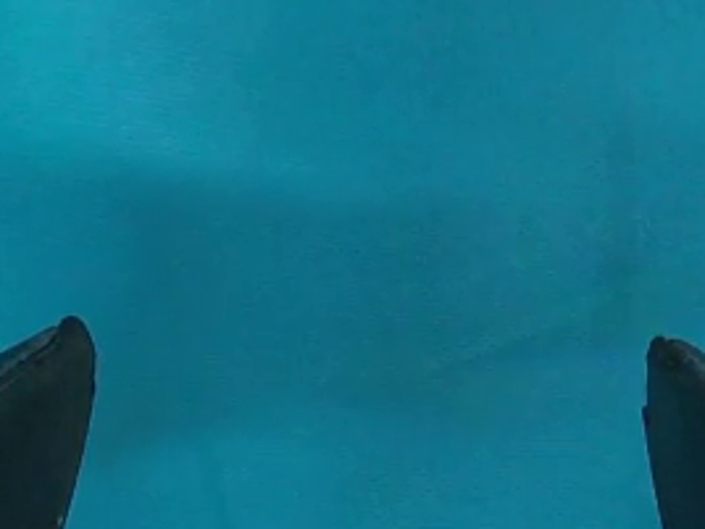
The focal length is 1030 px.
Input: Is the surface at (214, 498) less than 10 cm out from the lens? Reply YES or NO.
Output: NO
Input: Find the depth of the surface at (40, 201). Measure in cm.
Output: 16.6 cm
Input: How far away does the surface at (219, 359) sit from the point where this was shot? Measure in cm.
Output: 17.9 cm
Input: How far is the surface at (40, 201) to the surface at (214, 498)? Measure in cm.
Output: 6.1 cm
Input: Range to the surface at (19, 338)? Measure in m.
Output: 0.173 m
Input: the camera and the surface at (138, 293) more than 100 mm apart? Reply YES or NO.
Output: YES
